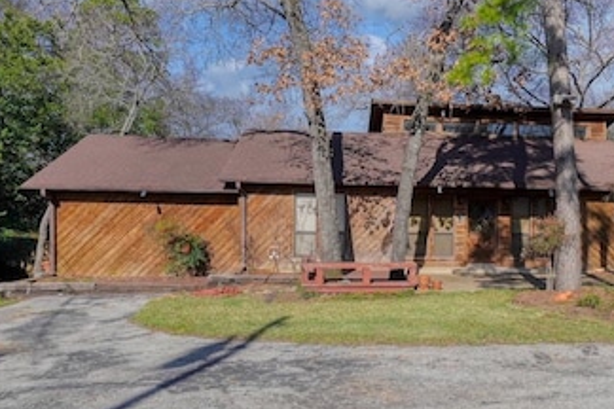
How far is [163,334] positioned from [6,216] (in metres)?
17.1

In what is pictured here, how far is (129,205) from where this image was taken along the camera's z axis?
56.4 feet

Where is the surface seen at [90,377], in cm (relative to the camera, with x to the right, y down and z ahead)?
(-216, 177, 665)

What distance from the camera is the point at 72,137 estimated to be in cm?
2521

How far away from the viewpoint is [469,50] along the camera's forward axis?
1405 cm

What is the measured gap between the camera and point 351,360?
699 cm

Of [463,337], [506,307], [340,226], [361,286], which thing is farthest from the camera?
[340,226]

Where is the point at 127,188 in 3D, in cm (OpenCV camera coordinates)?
(-446, -37, 1692)

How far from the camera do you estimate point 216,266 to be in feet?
56.1

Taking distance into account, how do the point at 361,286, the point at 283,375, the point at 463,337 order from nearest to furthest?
the point at 283,375 < the point at 463,337 < the point at 361,286

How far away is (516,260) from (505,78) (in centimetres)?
635

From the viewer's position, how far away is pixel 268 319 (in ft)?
32.7

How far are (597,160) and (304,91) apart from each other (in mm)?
9679

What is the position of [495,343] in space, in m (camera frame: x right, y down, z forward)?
(2.38, 1.76, 7.58)

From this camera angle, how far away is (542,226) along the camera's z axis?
1160cm

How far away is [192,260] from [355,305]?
20.5 ft

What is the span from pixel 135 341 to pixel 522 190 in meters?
11.4

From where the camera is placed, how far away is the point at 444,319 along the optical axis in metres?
9.36

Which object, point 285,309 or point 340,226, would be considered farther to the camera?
point 340,226

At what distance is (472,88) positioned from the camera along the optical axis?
14841 mm

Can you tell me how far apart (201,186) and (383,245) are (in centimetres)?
500

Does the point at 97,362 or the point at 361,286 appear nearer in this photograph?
the point at 97,362

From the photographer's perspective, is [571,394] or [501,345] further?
[501,345]
